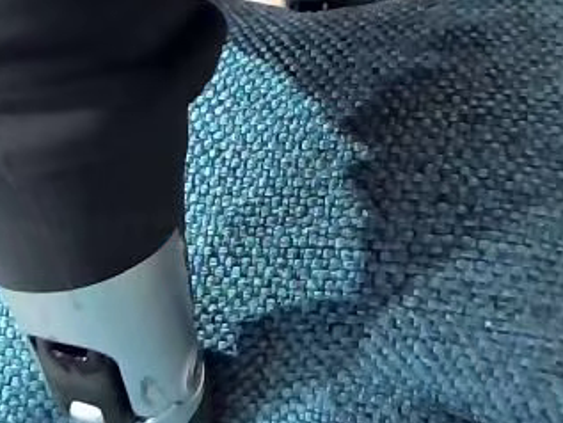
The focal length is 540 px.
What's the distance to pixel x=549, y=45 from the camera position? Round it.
Its depth is about 12 centimetres.

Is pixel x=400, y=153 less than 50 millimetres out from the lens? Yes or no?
no

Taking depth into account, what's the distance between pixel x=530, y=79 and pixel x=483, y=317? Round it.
roughly 5 centimetres

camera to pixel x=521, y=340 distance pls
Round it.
Close to 10 centimetres.

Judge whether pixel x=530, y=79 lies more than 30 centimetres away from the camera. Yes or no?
no

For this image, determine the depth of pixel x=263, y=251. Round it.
Estimated at 10 centimetres.

